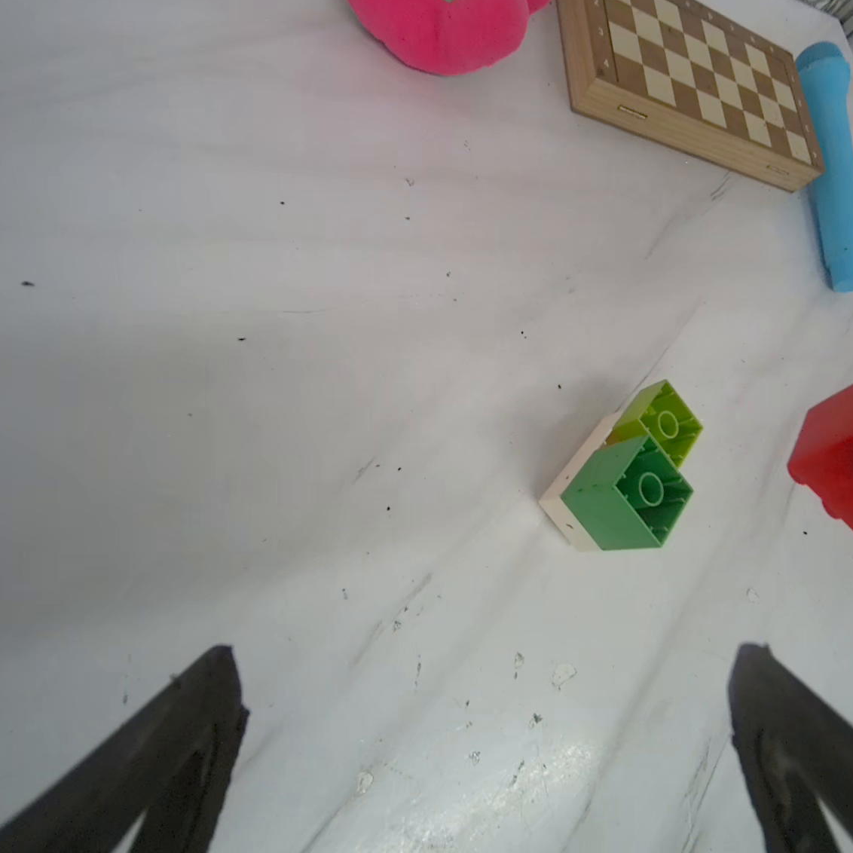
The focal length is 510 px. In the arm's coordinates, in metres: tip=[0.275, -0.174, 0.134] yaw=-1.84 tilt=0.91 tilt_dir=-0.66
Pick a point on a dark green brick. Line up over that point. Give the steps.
Dark green brick: pixel (625, 496)
Going straight down, the gripper lands at: (350, 631)
Error right in the image ≈ 0.091 m
Error up in the image ≈ 0.047 m
Image right, in the arm's axes = (cos(yaw), sin(yaw)) = (cos(-1.84), sin(-1.84)) = (-0.266, -0.964)
Image up, in the arm's axes = (-sin(yaw), cos(yaw)) = (0.964, -0.266)
Move = error right · image right + error up · image up = 0.091 · (-0.266, -0.964) + 0.047 · (0.964, -0.266) = (0.021, -0.100) m
New position = tip + move = (0.275, -0.174) + (0.021, -0.100) = (0.296, -0.274) m
Distance to move = √(0.021² + (-0.100)²) = 0.102 m
Lined up before the move (within 0.02 m)? 0.102 ≥ 0.02, so no
